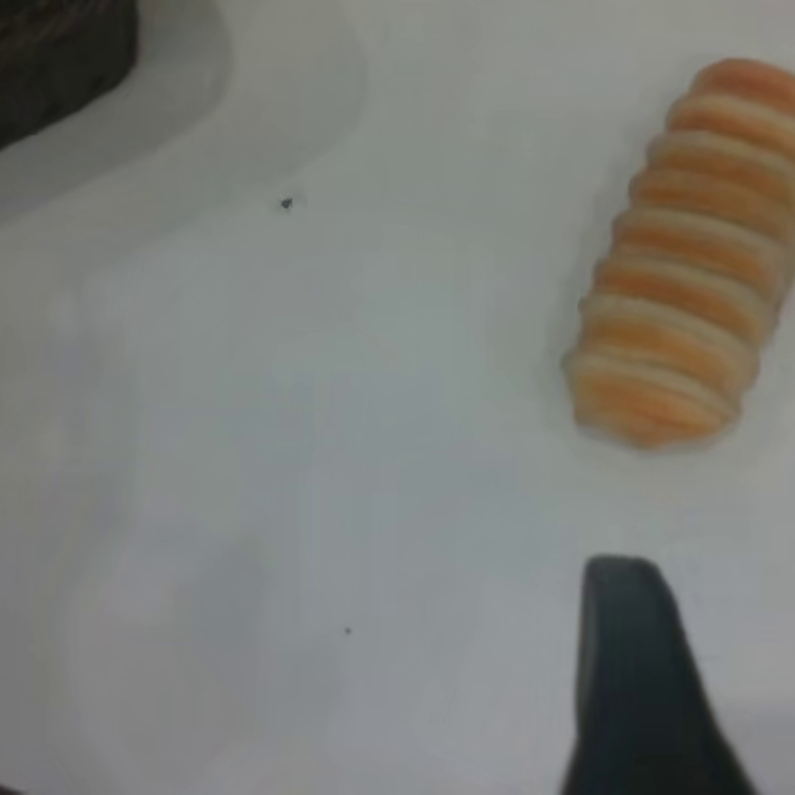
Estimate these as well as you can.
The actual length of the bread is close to 0.14 meters.
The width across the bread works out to 0.06 meters.
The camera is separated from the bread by 0.38 meters.
